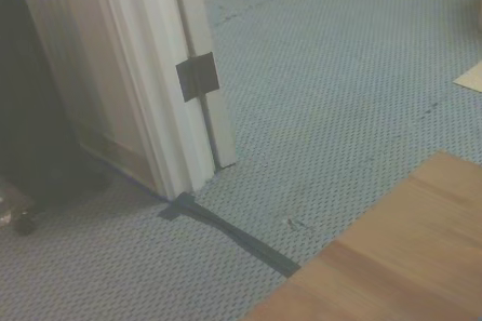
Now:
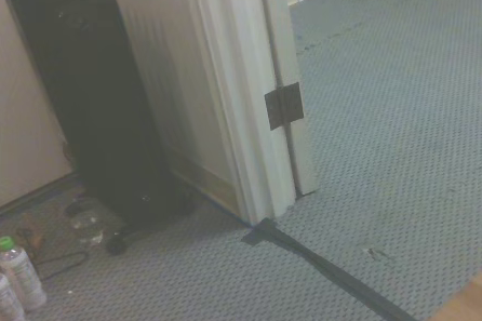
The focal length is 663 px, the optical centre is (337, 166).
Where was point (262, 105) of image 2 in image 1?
[173, 76]
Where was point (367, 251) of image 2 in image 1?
[286, 222]
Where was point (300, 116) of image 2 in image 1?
[216, 87]
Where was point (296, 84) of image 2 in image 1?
[210, 54]
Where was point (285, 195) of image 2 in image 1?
[203, 168]
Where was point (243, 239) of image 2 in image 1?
[160, 214]
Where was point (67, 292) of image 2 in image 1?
out of view
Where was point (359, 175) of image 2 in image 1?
[279, 146]
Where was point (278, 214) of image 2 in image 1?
[196, 188]
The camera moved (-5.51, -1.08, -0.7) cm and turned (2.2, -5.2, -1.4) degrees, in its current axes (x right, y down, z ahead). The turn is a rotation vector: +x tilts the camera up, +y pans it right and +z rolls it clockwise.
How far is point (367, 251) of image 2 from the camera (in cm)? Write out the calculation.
In image 1: (286, 222)
Lens distortion: small
Without the rotation = (286, 222) rotated by (-2.2, 5.2, 1.4) degrees = (345, 247)
Shift in x = 345 - 367 = -22 px
Pixels from centre = 345 - 337 = 8 px
Depth = (focal length * move right - pixels from centre * move ahead) / shift = (663 * (-5.51) - 8 * (-0.7)) / (-22) = (-3653.13 - (-5.6)) / (-22) = -3647.53 / (-22) = 165.8 cm
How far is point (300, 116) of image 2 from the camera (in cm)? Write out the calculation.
In image 1: (216, 87)
Lens distortion: small
Without the rotation = (216, 87) rotated by (-2.2, 5.2, 1.4) degrees = (279, 111)
Shift in x = 279 - 300 = -21 px
Pixels from centre = 279 - 337 = -58 px
Depth = (focal length * move right - pixels from centre * move ahead) / shift = (663 * (-5.51) - (-58) * (-0.7)) / (-21) = (-3653.13 - 40.6) / (-21) = -3693.73 / (-21) = 175.9 cm
